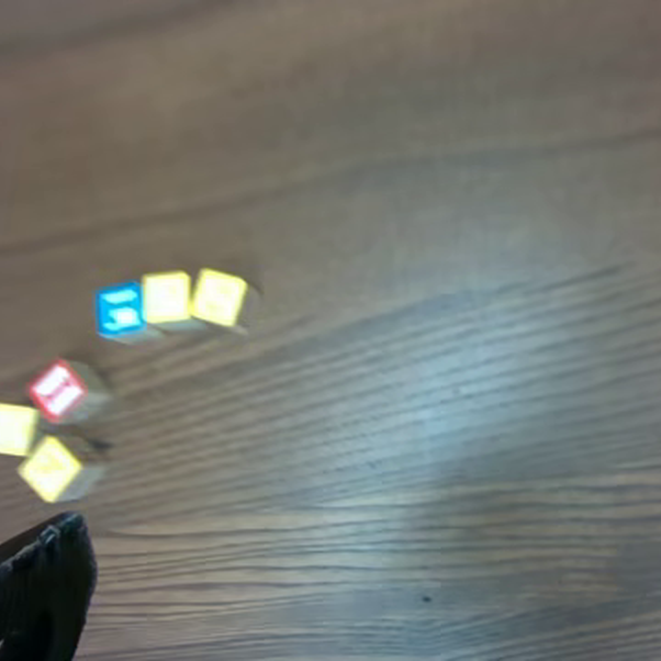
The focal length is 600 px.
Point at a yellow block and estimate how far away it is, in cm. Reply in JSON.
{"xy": [221, 291], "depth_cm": 36.8}
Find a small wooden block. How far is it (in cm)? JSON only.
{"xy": [61, 469], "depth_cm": 36.2}
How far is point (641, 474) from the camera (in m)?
0.342
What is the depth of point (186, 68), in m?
0.441
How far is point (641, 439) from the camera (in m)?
0.345
